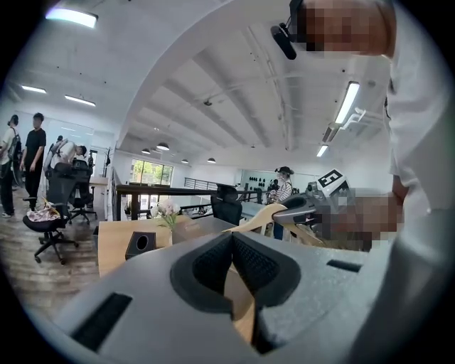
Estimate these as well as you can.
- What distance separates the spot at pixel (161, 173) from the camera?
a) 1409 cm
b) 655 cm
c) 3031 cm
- b
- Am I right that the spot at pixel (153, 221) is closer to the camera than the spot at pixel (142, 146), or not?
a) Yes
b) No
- a
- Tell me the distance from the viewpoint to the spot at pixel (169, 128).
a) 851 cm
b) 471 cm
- b
